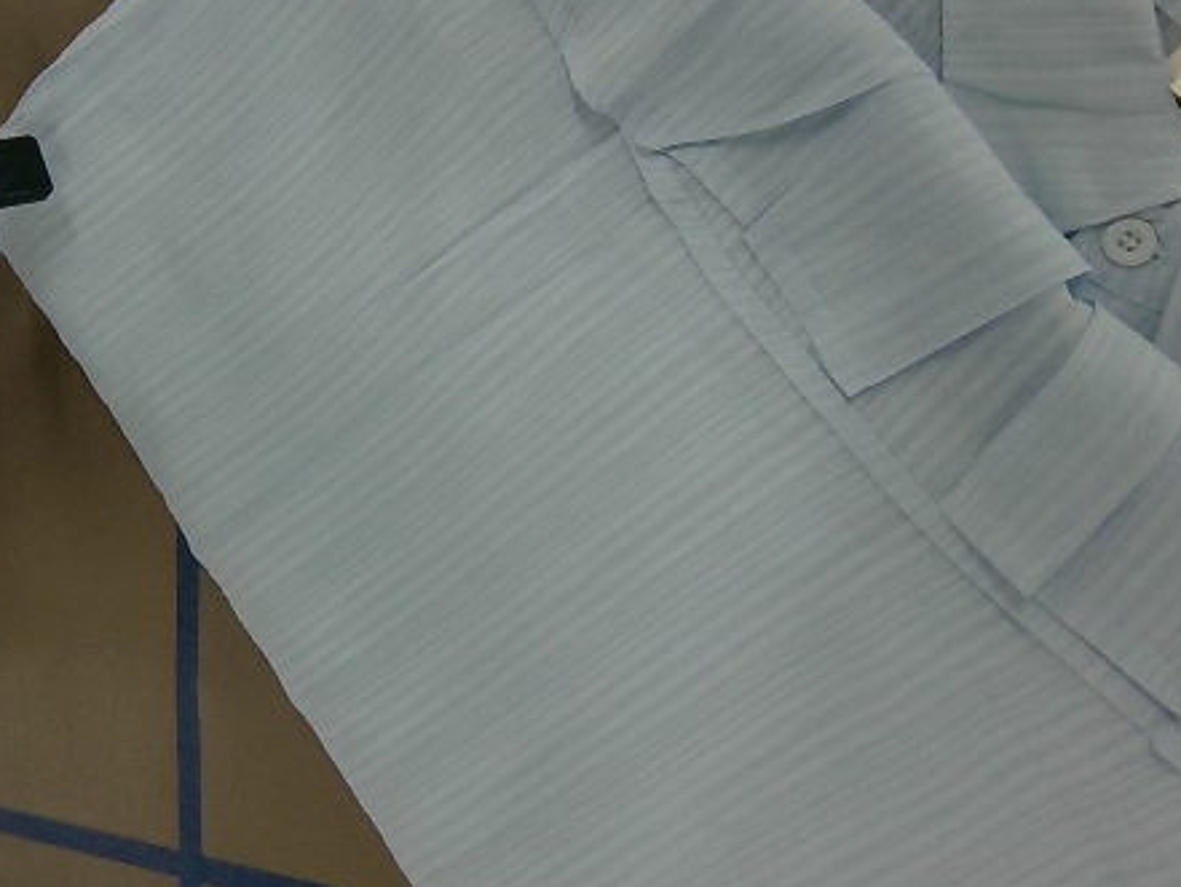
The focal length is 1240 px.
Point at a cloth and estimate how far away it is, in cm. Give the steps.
Location: (646, 435)
Edge pixels: (306, 714), (998, 159)
Size in the image = √((998 - 306)² + (714 - 159)²) = 887 px
True size ≈ 27.4 cm
Distance = focal length × true size / size in the image = 1240 × 27.4 / 887 = 38.3 cm
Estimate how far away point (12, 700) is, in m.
0.47
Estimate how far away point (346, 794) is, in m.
0.41
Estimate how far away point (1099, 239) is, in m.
0.32
